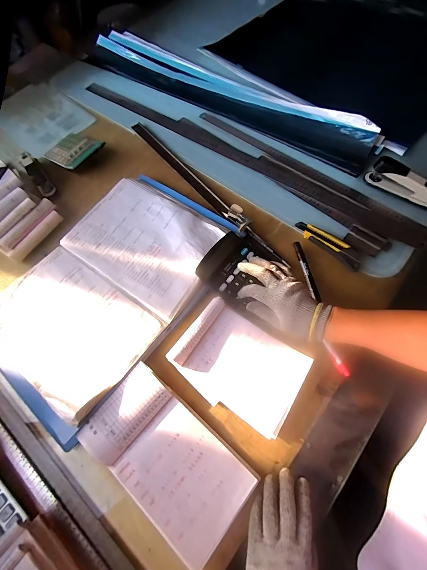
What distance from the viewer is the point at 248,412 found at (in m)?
0.426

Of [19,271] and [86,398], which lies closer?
[86,398]

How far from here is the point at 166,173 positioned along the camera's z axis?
2.186 ft

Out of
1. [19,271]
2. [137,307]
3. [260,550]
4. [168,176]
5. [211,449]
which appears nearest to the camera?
[260,550]

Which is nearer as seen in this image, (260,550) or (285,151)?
(260,550)

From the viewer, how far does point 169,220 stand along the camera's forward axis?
562 mm

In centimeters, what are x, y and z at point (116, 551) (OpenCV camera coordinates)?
(-13.5, 37.1, 37.4)

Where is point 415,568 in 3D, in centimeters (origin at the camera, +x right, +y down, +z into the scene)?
(22.1, 31.1, 29.4)

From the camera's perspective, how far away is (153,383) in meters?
0.436

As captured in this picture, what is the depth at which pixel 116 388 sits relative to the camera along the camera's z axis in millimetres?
438

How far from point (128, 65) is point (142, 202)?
614 millimetres

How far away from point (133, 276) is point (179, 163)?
12.85 inches

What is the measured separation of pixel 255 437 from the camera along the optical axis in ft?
1.397

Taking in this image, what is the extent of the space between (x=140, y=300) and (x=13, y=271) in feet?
1.001

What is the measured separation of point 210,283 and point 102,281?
0.707 ft

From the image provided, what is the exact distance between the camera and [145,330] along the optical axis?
480 mm

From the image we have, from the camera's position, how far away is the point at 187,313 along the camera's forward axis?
0.499 m

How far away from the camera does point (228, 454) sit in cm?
40.5

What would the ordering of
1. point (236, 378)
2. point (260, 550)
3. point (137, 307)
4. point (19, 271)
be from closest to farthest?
1. point (260, 550)
2. point (236, 378)
3. point (137, 307)
4. point (19, 271)

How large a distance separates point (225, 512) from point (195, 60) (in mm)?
1102

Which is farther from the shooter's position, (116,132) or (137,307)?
(116,132)

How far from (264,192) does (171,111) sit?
40.2 cm

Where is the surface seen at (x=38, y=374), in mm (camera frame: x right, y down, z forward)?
(-298, 153, 458)
